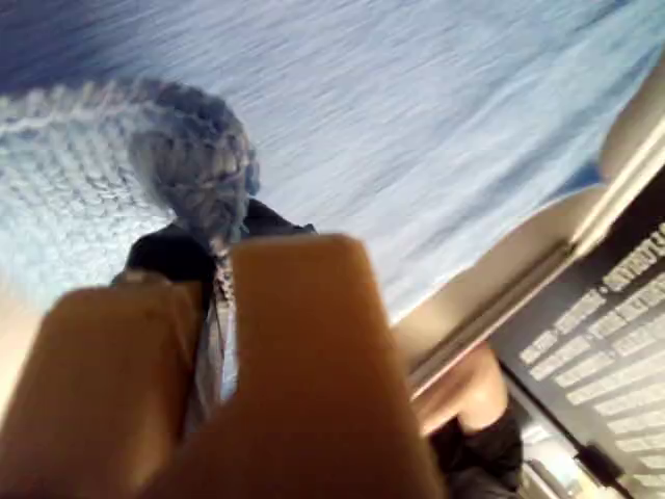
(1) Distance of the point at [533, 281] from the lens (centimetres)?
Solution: It's roughly 67.5 centimetres from the lens.
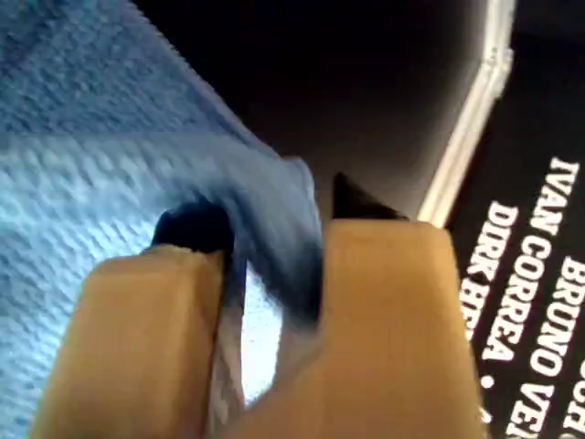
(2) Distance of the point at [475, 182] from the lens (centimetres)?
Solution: It's roughly 55.8 centimetres from the lens.
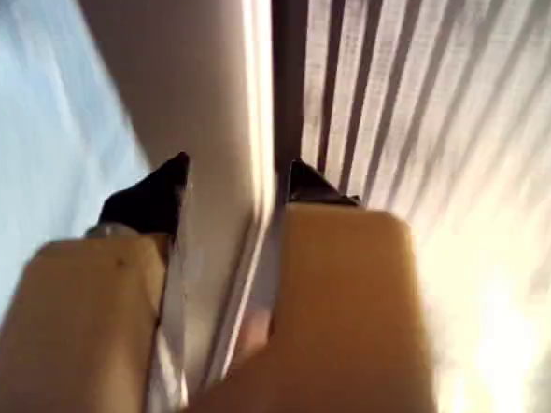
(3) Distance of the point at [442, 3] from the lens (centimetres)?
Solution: It's roughly 56.3 centimetres from the lens.
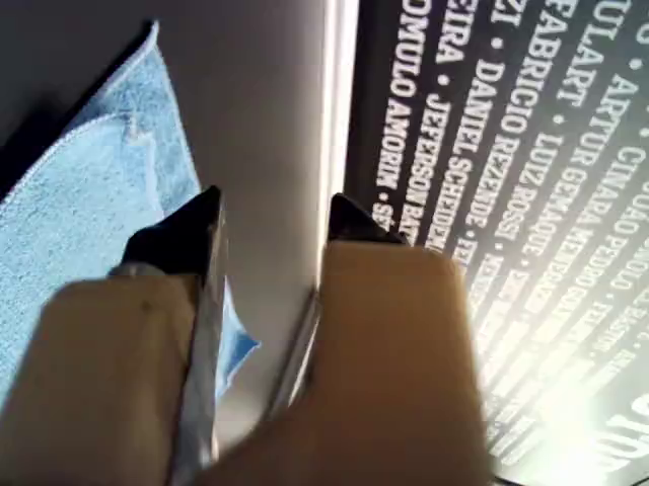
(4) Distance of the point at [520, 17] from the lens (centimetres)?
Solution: It's roughly 50.5 centimetres from the lens.
